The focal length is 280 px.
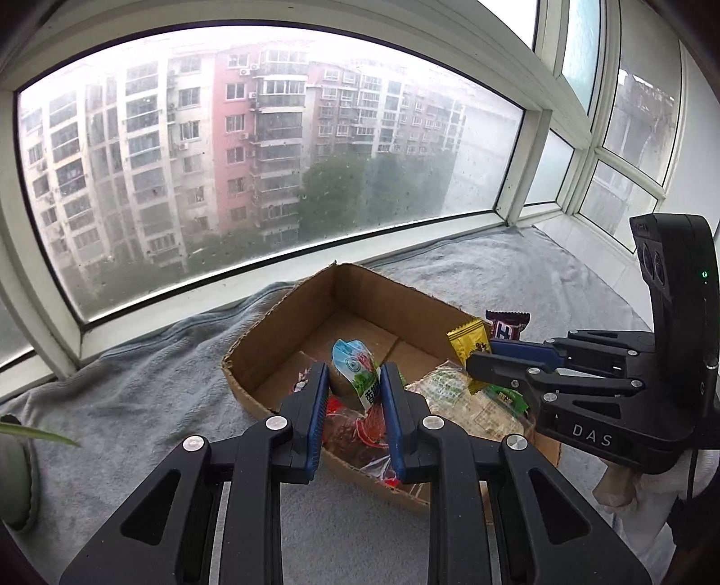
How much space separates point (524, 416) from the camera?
188 millimetres

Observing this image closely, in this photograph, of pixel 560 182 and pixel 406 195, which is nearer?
pixel 406 195

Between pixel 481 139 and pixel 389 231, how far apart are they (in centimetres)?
27.3

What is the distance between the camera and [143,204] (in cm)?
20.0

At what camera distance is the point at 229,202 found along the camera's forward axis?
10.31 inches

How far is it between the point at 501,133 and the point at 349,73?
393 millimetres

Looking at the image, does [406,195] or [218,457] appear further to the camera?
[406,195]

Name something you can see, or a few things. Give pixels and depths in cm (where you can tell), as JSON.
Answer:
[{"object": "brown chocolate bar", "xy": [506, 326], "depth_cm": 21.6}, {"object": "jelly cup", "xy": [356, 369], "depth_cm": 11.3}, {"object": "open cardboard box", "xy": [279, 329], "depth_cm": 23.5}, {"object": "yellow candy packet", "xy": [468, 340], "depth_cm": 17.9}, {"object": "grey blanket", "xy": [135, 405], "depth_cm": 18.6}, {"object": "potted plant", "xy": [18, 473]}]

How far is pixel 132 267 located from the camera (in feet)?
0.741

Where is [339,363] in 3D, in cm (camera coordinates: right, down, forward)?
(-0.6, 2.6, 11.2)

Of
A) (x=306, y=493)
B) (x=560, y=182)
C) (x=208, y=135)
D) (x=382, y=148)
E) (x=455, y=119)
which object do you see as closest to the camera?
(x=306, y=493)

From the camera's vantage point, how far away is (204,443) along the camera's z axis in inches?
2.41

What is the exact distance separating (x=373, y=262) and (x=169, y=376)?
304mm

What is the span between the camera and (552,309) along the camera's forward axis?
37.8 centimetres

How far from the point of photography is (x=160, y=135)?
0.171m

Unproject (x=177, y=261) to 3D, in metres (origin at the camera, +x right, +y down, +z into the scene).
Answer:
(-0.198, -0.042, 0.261)

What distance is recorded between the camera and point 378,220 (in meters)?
0.414

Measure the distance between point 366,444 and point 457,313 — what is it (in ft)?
0.490
